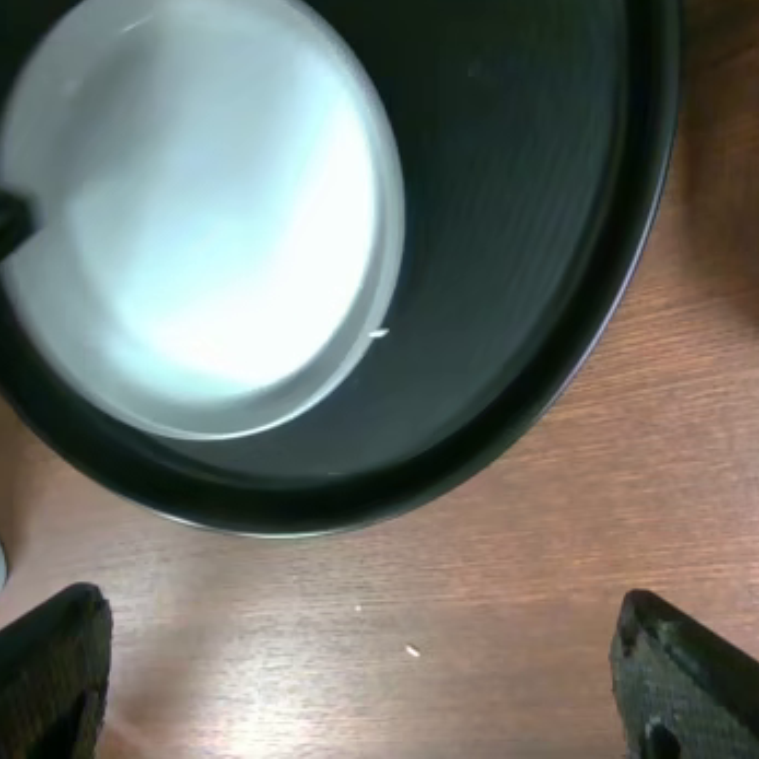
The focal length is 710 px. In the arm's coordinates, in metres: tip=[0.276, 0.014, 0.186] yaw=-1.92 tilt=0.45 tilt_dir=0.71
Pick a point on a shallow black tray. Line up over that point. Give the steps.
Shallow black tray: pixel (521, 66)
Going straight down, the gripper lands at: (553, 360)
Error right in the image ≈ -0.018 m
Error up in the image ≈ 0.103 m
Image right, in the arm's axes = (cos(yaw), sin(yaw)) = (cos(-1.92), sin(-1.92)) = (-0.342, -0.940)
Image up, in the arm's axes = (-sin(yaw), cos(yaw)) = (0.940, -0.342)
Move = error right · image right + error up · image up = -0.018 · (-0.342, -0.940) + 0.103 · (0.940, -0.342) = (0.103, -0.018) m
New position = tip + move = (0.276, 0.014) + (0.103, -0.018) = (0.379, -0.004) m
Length of the move = √(0.103² + (-0.018)²) = 0.105 m
Lined up before the move (within 0.02 m)? 0.105 ≥ 0.02, so no
